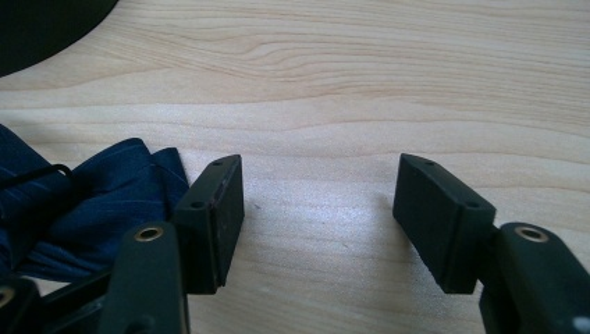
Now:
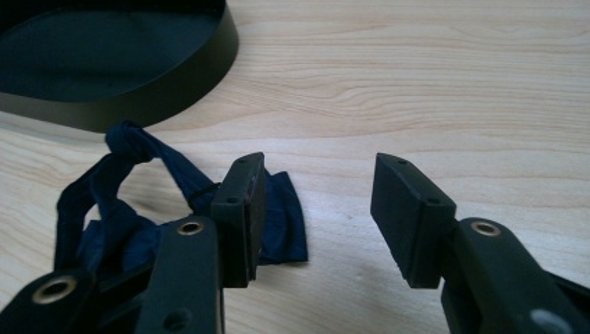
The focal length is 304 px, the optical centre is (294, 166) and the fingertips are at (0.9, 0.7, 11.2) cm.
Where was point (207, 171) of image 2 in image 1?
[64, 148]
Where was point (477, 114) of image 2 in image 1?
[412, 79]
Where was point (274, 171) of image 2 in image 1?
[159, 148]
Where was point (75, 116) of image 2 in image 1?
out of view
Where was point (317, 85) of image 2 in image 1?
[226, 38]
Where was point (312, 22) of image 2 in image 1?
out of view
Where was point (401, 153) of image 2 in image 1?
[326, 124]
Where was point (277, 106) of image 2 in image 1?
[171, 62]
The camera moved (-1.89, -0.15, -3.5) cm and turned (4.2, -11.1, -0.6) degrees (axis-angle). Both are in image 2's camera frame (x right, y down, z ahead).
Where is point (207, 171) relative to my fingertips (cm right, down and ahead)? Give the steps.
Match in image 1: (64, 148)
Lens distortion: small
With the camera's turn undone = (64, 148) rotated by (-4.2, 11.1, 0.6) degrees = (146, 169)
Disparity in x = 146 - 207 = -61 px
Pixels from centre = 146 - 294 = -148 px
Depth = (focal length · move right - pixels from centre · move ahead) / disparity = (304 · (-1.89) - (-148) · (-3.5)) / (-61) = (-574.56 - 518) / (-61) = -1092.56 / (-61) = 17.9 cm
Right of the camera = (x - centre x) · depth / focal length = (207 - 294) · 17.9 / 304 = -5.1 cm
Down from the camera = (y - centre y) · depth / focal length = (171 - 166) · 17.9 / 304 = 0.3 cm
Offset = (right, down, depth) - fingertips = (-5.1, 0.3, 17.9) - (0.9, 0.7, 11.2) = (-6.0, -0.4, 6.7) cm
Between the fingers? no
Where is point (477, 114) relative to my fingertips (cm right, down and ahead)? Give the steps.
Match in image 1: (412, 79)
Lens distortion: small
With the camera's turn undone = (412, 79) rotated by (-4.2, 11.1, 0.6) degrees = (484, 97)
Disparity in y = 97 - 114 = -17 px
Pixels from centre = 97 - 166 = -69 px
Depth = (focal length · move down - pixels from centre · move ahead) / disparity = (304 · (-0.15) - (-69) · (-3.5)) / (-17) = (-45.6 - 241.5) / (-17) = -287.1 / (-17) = 16.9 cm
Right of the camera = (x - centre x) · depth / focal length = (477 - 294) · 16.9 / 304 = 10.2 cm
Down from the camera = (y - centre y) · depth / focal length = (114 - 166) · 16.9 / 304 = -2.9 cm
Offset = (right, down, depth) - fingertips = (10.2, -2.9, 16.9) - (0.9, 0.7, 11.2) = (9.3, -3.6, 5.7) cm
Between the fingers? no
